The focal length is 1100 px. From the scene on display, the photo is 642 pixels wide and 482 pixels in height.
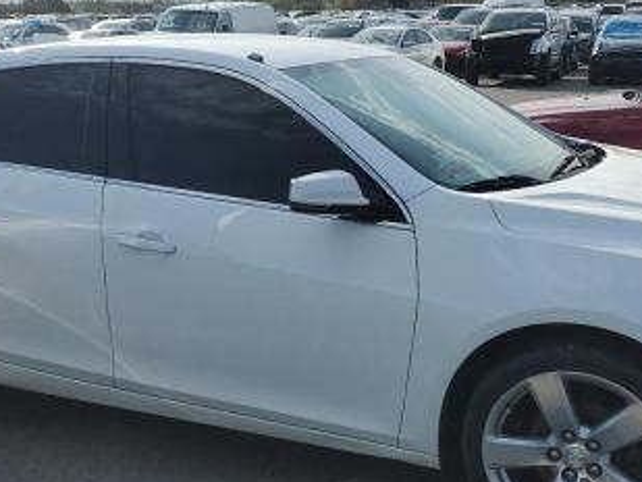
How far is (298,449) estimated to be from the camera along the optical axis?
14.5 ft

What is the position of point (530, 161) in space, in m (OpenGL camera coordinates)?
(0.80, 0.30, -4.23)

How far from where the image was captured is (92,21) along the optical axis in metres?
47.3

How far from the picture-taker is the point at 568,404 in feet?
11.2

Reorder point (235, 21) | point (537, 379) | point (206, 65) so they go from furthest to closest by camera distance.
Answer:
1. point (235, 21)
2. point (206, 65)
3. point (537, 379)

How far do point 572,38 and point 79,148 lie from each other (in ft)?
93.9

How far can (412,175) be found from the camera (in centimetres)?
368

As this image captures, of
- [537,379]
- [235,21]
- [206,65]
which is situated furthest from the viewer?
[235,21]

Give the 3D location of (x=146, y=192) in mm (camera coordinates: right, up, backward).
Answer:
(-631, 175, -3995)

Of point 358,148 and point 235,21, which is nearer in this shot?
point 358,148

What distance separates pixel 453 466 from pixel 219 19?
19712mm

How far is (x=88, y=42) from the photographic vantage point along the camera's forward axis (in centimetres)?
448

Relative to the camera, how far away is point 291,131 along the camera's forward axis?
3850 millimetres

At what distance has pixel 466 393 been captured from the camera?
11.8ft

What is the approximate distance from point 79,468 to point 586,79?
2660 cm

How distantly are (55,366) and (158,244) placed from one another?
754mm

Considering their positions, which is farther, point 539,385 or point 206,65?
point 206,65

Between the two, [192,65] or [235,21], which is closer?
[192,65]

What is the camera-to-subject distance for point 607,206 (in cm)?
362

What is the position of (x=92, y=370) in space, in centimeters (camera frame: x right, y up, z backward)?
(-87, -49, -416)

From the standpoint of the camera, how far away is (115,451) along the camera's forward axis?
4448 mm

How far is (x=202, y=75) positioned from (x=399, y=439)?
1508 mm

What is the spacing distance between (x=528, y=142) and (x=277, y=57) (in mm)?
1088
